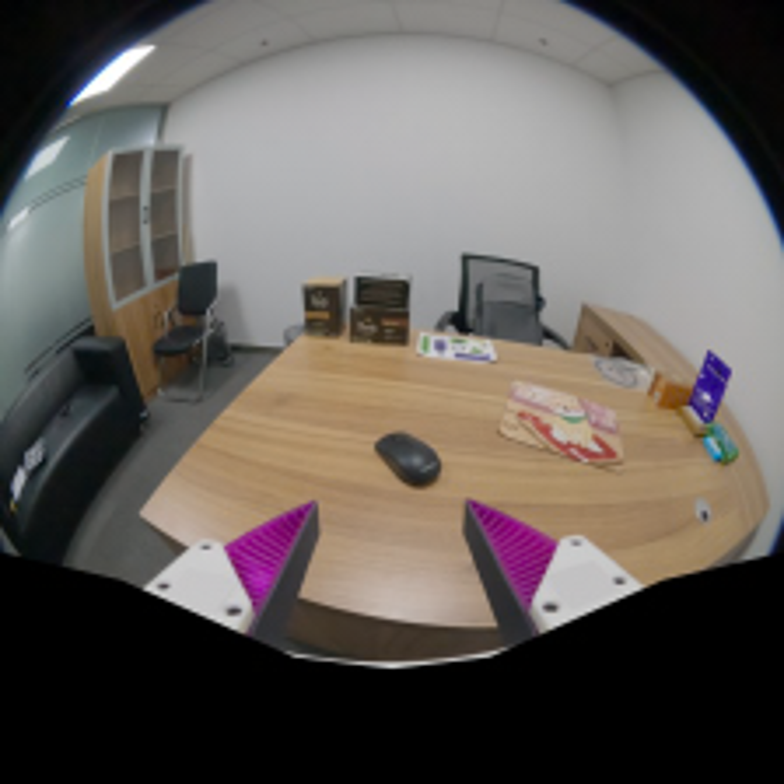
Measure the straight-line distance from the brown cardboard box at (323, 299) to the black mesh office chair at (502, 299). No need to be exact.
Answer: 92 centimetres
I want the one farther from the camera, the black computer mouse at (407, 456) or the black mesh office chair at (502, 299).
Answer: The black mesh office chair
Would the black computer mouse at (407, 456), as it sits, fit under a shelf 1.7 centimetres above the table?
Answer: No
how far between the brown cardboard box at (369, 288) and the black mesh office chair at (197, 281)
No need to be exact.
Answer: 171 centimetres
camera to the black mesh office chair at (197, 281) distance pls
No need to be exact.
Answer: 171 centimetres
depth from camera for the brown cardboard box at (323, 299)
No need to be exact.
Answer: 74 centimetres
